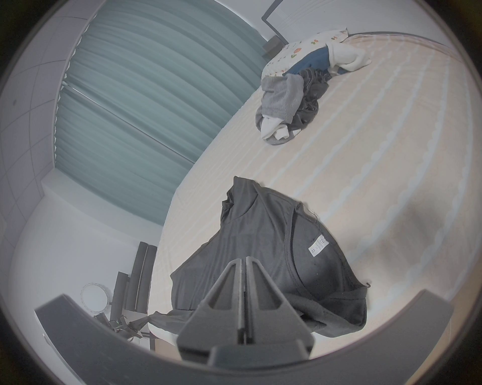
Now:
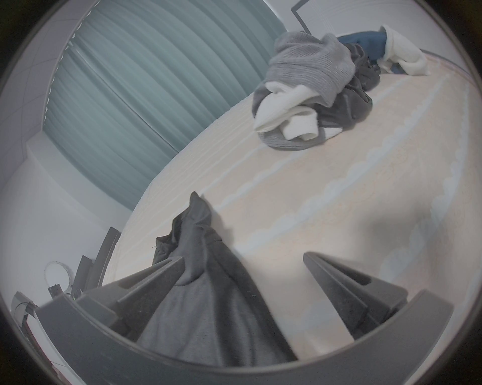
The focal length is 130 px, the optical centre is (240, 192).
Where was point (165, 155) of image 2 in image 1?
[181, 166]
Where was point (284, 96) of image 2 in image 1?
[271, 122]
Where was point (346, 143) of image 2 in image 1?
[302, 136]
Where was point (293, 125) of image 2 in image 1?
[278, 133]
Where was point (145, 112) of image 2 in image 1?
[156, 133]
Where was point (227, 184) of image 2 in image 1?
[253, 167]
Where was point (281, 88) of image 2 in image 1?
[269, 117]
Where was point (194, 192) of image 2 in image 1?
[235, 176]
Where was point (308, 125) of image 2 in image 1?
[284, 132]
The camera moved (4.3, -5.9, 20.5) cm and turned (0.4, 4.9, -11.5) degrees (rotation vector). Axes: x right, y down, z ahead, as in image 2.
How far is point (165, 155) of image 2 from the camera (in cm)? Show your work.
In image 1: (181, 166)
Lens distortion: too large to triangulate
Estimated depth ≈ 144.0 cm
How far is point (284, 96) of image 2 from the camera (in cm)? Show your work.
In image 1: (271, 122)
Lens distortion: too large to triangulate
Estimated depth ≈ 12.4 cm
